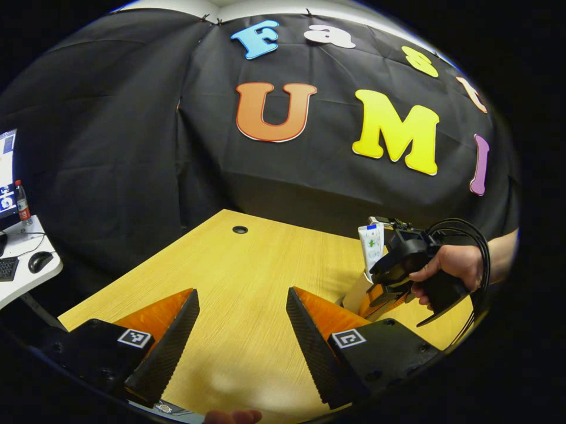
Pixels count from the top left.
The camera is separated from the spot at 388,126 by 53.2cm.
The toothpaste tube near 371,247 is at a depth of 31.4cm.
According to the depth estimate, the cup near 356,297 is 33.5cm from the camera.
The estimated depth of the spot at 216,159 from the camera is 66.9cm.
